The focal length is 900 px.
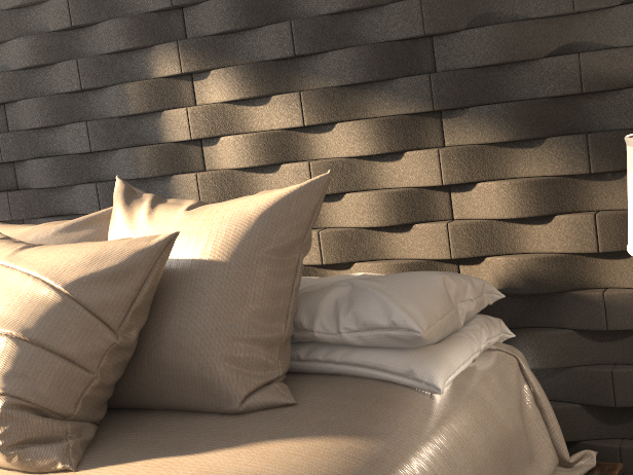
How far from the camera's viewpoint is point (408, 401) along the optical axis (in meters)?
1.93

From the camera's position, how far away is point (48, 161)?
121 inches

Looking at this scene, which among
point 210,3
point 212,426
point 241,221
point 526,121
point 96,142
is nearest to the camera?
point 212,426

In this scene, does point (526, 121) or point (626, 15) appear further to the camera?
point (526, 121)

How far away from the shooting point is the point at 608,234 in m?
2.18

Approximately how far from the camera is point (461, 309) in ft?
7.34

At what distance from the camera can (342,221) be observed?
8.49ft

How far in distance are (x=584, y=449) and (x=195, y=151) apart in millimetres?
1430

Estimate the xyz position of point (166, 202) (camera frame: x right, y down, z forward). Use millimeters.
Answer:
(-363, -88, 2270)

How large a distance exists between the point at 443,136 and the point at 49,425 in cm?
121

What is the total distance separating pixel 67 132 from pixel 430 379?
1641mm

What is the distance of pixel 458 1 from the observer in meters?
2.28

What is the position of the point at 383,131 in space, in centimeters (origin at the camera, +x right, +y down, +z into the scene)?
(18, -29, 244)

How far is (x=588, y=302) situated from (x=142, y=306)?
1084mm

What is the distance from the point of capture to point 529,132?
2233 millimetres

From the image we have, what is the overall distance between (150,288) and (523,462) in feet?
3.05

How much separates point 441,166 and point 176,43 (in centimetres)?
92

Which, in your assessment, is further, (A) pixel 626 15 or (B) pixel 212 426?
(A) pixel 626 15

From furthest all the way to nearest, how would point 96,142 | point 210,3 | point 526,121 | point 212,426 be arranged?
1. point 96,142
2. point 210,3
3. point 526,121
4. point 212,426

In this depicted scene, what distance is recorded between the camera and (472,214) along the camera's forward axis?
2.38m

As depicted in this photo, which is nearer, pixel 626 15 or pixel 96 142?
pixel 626 15

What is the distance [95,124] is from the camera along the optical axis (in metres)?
2.95

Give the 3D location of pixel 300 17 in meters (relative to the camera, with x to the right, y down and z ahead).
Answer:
(-0.04, -0.62, 2.55)
